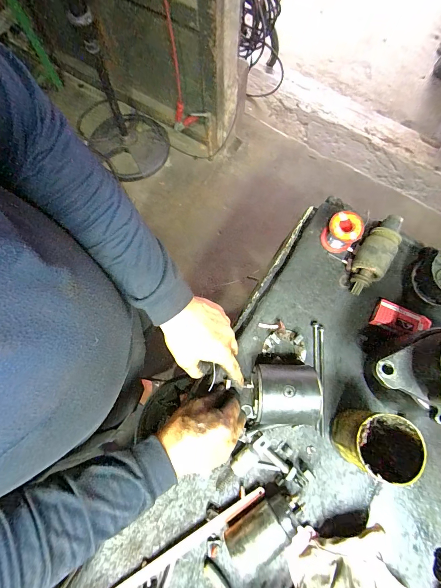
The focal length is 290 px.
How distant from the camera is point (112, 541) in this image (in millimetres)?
395

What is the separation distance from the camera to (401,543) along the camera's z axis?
1.238ft

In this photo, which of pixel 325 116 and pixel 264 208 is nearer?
pixel 264 208

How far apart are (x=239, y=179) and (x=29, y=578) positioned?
1.407 metres

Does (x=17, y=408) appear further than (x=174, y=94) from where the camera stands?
No

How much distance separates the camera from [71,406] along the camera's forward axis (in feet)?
0.799

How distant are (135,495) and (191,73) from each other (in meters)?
1.260

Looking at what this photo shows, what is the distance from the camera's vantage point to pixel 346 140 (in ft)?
5.364

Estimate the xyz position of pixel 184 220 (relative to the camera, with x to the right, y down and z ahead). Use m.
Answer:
(-0.169, -0.339, 1.329)

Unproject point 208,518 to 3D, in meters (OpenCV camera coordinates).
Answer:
(-0.017, 0.307, 0.392)

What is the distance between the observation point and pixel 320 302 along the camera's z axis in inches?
19.30

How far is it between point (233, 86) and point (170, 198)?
0.511m

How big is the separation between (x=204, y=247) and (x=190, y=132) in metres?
0.534

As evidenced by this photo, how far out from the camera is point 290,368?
411 millimetres

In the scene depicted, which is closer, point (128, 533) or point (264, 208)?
point (128, 533)

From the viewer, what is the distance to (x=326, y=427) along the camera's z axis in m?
0.434

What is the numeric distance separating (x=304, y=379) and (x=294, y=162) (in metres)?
1.264

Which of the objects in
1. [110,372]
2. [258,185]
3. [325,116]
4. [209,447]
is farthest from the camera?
[325,116]

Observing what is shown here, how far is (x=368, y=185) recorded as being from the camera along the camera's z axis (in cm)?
130.4

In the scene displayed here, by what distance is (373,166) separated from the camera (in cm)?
162.5

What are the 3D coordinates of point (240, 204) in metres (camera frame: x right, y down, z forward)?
(0.095, -0.425, 1.366)

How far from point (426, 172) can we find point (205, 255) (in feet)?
4.520

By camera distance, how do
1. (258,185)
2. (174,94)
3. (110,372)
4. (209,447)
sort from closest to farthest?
(110,372) < (209,447) < (174,94) < (258,185)
